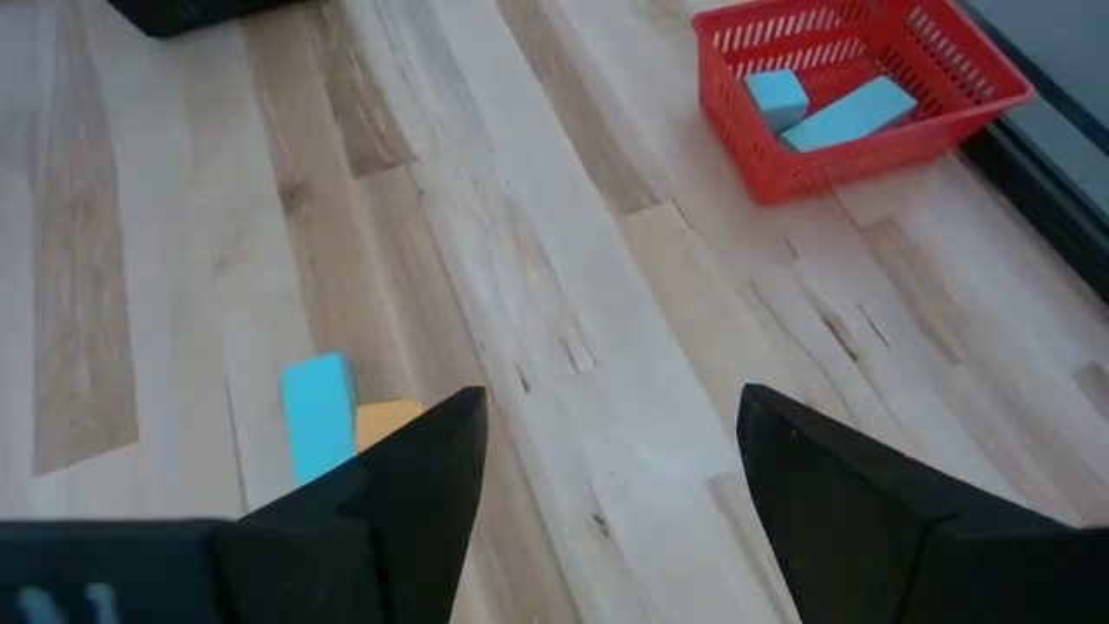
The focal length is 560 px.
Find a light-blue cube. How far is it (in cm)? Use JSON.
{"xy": [775, 87], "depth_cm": 32.0}
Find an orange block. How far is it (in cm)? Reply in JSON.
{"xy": [383, 416], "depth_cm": 23.9}
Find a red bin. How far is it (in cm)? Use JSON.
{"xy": [844, 42], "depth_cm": 35.5}
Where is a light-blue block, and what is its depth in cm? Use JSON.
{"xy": [875, 104], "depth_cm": 33.5}
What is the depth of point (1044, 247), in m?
0.315
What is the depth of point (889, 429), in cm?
27.0
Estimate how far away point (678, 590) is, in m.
0.238
